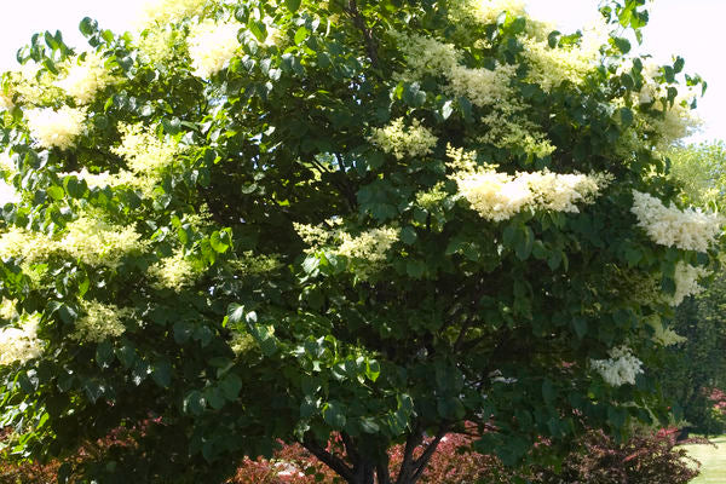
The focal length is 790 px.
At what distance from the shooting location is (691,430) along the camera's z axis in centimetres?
2650

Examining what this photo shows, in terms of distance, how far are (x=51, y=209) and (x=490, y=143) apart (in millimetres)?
2299

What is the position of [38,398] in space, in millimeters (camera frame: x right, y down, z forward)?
(-1841, 888, 4457)

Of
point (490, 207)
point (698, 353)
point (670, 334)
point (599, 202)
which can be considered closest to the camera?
point (490, 207)

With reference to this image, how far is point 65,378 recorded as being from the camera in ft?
12.5

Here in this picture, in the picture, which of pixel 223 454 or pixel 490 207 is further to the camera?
pixel 223 454

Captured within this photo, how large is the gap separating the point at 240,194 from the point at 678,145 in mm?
3172

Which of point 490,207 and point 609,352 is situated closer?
point 490,207

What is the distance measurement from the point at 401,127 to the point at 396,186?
33 centimetres

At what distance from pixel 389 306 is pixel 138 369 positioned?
1.65m

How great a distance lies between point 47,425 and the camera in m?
4.97

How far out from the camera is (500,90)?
4.31 metres

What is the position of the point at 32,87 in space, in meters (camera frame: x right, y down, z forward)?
(-1.98, -0.92, 4.70)

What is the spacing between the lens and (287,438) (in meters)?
4.21

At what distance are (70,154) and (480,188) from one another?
245 cm

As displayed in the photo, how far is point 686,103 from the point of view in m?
4.73

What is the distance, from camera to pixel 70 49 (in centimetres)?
478

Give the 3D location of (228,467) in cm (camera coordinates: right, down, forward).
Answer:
(-87, 145, 505)

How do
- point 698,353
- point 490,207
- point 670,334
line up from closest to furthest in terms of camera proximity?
point 490,207 → point 670,334 → point 698,353

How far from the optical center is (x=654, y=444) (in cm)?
793

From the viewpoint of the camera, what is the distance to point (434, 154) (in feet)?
14.7

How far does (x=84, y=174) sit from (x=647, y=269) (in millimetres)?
3071
